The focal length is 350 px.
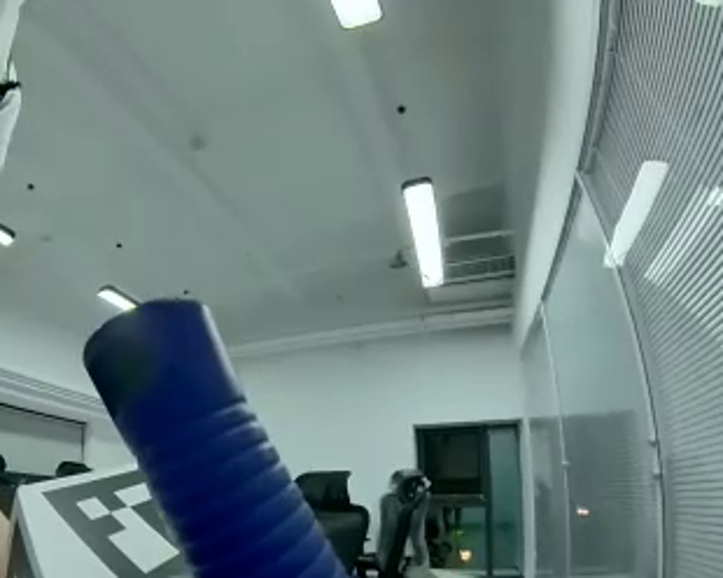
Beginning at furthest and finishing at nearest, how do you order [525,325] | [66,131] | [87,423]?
[87,423]
[525,325]
[66,131]

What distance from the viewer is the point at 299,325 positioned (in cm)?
478.4

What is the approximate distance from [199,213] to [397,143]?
1.944 metres

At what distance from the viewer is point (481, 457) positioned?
367.3 centimetres

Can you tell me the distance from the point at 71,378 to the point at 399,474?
4600 millimetres

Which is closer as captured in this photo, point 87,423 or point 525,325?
point 525,325

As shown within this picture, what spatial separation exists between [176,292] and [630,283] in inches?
184.72

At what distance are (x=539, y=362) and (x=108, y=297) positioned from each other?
4.260m

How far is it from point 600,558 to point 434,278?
2472 mm

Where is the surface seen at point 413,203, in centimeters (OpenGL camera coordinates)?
(36.0, 59.0, -249.8)

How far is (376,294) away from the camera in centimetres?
474.7

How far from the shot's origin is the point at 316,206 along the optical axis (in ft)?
11.449

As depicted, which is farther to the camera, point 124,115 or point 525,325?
point 525,325

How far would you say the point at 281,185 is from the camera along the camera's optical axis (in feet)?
10.654

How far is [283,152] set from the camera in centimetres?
297.4

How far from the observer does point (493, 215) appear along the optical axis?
12.212 feet

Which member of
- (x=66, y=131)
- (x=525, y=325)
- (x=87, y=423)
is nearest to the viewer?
(x=66, y=131)

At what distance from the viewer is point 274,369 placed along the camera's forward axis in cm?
457.7

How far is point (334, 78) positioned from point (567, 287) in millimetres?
2090

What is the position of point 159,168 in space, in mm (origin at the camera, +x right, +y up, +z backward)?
(-1697, 1130, -2838)

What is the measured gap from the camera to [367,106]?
2.723 metres

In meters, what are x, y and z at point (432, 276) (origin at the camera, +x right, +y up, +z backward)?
(0.636, 0.124, -3.213)

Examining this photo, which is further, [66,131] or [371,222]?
[371,222]
